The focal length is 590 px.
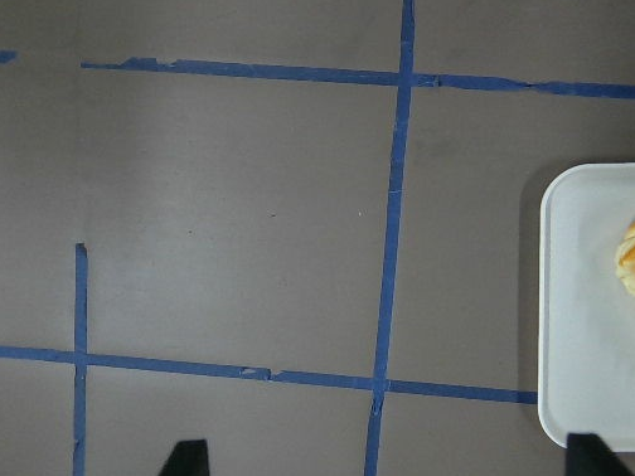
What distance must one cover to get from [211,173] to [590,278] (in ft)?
0.989

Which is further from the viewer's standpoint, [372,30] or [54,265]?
[54,265]

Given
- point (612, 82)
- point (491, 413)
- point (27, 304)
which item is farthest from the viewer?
point (27, 304)

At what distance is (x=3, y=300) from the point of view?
19.27 inches

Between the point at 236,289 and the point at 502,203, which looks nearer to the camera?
the point at 502,203

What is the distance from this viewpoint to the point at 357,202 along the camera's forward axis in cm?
45.0

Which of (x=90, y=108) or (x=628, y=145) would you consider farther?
(x=90, y=108)

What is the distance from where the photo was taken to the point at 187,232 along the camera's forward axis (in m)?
0.466

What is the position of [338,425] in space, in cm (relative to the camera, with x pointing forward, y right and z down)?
(47.2, 1.7, 15.1)

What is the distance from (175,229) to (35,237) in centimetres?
11.5

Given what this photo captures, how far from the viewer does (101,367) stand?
0.487 m

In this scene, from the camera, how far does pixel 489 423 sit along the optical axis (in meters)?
0.459

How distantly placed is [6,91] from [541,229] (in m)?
0.425

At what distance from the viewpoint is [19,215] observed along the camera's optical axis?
0.479 meters

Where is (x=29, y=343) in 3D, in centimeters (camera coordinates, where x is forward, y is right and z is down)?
(49.1, -23.7, 8.7)

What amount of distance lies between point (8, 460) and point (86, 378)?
0.104 meters

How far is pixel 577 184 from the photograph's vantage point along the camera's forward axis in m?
0.429

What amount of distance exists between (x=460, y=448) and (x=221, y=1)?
393mm

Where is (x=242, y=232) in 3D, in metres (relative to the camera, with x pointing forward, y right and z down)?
(0.462, -0.059, -0.004)

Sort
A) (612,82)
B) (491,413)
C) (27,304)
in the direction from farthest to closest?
(27,304) → (491,413) → (612,82)

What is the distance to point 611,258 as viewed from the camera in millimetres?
434

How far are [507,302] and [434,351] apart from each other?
2.69 inches

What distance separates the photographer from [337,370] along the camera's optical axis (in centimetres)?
46.7
